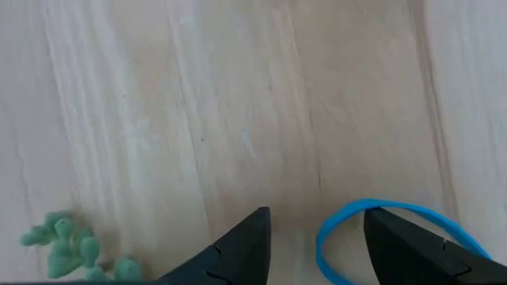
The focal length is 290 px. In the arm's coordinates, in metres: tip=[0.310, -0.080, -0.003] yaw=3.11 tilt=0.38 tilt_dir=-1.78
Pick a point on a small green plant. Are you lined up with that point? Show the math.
Small green plant: pixel (74, 254)
Going straight down, the gripper lands at: (312, 211)
Error right in the picture ≈ -0.094 m
Error up in the picture ≈ -0.015 m
Picture right, in the arm's axes = (cos(yaw), sin(yaw)) = (cos(3.11), sin(3.11)) = (-1.000, 0.032)
Picture up, in the arm's axes = (-sin(yaw), cos(yaw)) = (-0.032, -1.000)
Move = error right × picture right + error up × picture up = -0.094 × (-1.000, 0.032) + (-0.015) × (-0.032, -1.000) = (0.094, 0.012) m
Target = tip + move = (0.310, -0.080) + (0.094, 0.012) = (0.404, -0.068) m
Length of the move = √(0.094² + 0.012²) = 0.095 m
Lined up (within 0.02 m)? 0.095 ≥ 0.02, so no
